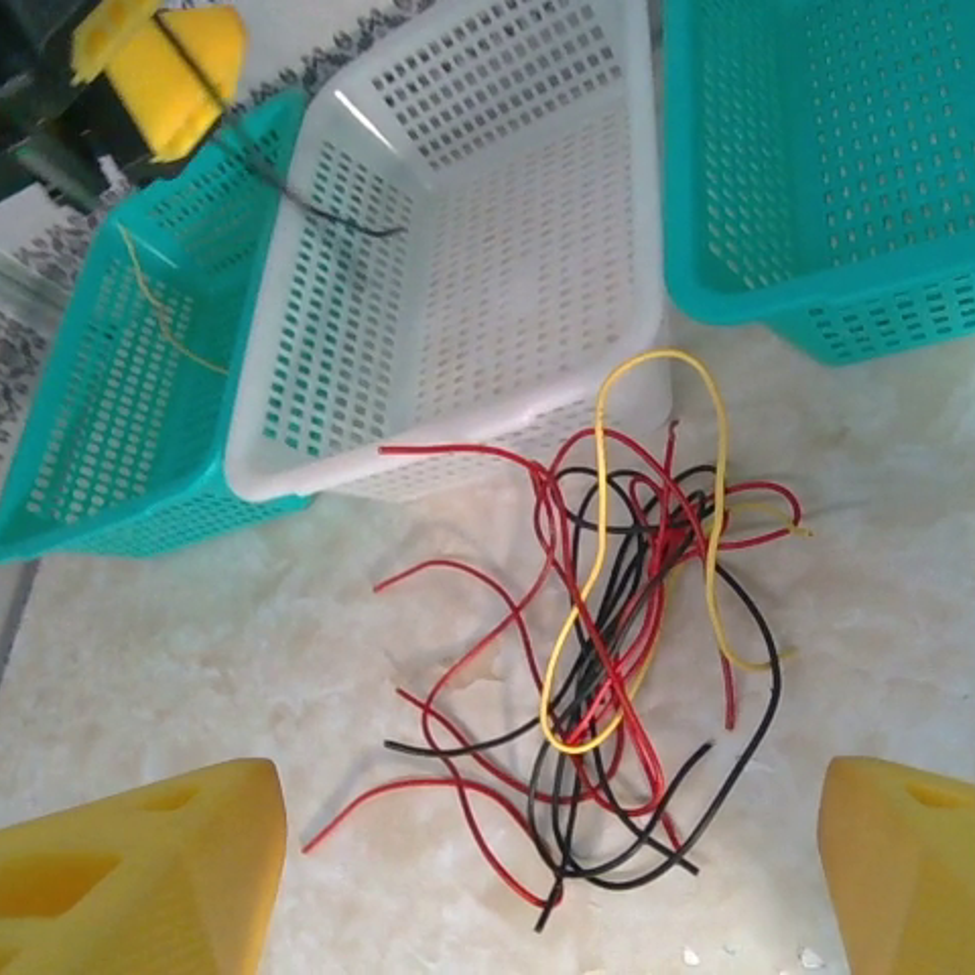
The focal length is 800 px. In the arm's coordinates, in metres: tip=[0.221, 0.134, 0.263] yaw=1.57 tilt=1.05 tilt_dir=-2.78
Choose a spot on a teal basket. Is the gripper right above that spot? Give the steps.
Teal basket: at (900, 173)
Spot straight below the gripper: (924, 881)
Error right in the picture ≈ 0.060 m (as if seen from straight overhead; perspective puts the point's pixel left of the landing spot)
Error up in the picture ≈ 0.328 m
Picture right, in the arm's axes = (cos(yaw), sin(yaw)) = (cos(1.57), sin(1.57)) = (0.001, 1.000)
Picture up, in the arm's axes = (-sin(yaw), cos(yaw)) = (-1.000, 0.001)
Move = error right × picture right + error up × picture up = 0.060 × (0.001, 1.000) + 0.328 × (-1.000, 0.001) = (-0.328, 0.060) m
New position = tip + move = (0.221, 0.134) + (-0.328, 0.060) = (-0.107, 0.194) m
Length of the move = √((-0.328)² + 0.060²) = 0.333 m
Lined up (within 0.02 m)? 0.333 ≥ 0.02, so no
